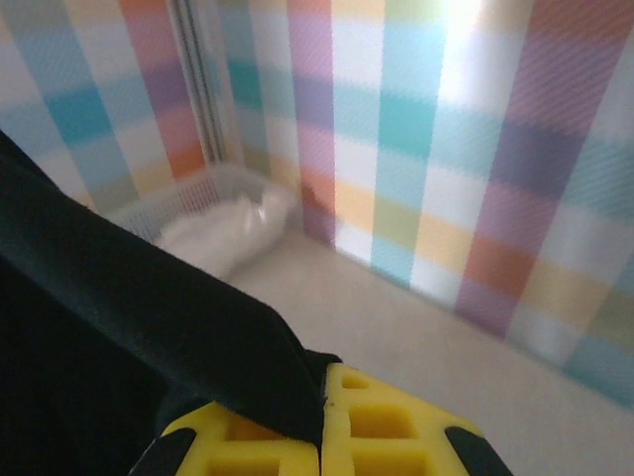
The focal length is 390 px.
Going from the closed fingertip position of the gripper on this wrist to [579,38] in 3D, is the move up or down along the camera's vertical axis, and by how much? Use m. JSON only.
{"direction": "up", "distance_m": 0.230}

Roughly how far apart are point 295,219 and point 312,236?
54 mm

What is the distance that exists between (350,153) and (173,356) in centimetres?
61.0

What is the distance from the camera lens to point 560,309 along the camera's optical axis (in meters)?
0.53

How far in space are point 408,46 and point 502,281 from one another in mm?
355

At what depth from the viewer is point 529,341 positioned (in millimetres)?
593

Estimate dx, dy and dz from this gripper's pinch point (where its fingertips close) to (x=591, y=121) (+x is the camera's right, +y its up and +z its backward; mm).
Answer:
(290, 158, -309)

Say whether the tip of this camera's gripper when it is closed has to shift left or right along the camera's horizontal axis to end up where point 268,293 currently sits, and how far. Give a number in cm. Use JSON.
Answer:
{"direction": "left", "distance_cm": 8.1}

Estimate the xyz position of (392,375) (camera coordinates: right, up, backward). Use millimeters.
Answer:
(119, -201, -575)

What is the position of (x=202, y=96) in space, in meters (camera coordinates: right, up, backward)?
(-0.231, 0.300, -0.815)

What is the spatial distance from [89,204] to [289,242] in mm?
396

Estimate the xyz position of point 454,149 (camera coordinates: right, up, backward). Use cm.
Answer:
(19.0, 12.1, -52.1)

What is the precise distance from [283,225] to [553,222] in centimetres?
47.4

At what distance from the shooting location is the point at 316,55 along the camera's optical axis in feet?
1.95

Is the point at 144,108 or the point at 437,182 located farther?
the point at 144,108

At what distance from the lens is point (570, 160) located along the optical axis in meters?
0.43

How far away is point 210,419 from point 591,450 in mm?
599

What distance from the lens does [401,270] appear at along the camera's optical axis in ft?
2.32

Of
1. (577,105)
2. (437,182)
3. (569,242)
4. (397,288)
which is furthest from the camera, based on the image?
(397,288)

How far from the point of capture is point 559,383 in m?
0.55

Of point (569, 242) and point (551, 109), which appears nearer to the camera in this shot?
point (551, 109)

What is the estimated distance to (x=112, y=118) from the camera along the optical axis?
2.338 ft

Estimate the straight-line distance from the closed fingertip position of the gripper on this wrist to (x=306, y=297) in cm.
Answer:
61.4

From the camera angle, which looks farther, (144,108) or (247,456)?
(144,108)

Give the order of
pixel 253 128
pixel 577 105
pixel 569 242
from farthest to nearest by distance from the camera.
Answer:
pixel 253 128, pixel 569 242, pixel 577 105

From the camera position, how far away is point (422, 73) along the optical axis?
0.50m

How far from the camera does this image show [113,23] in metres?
0.65
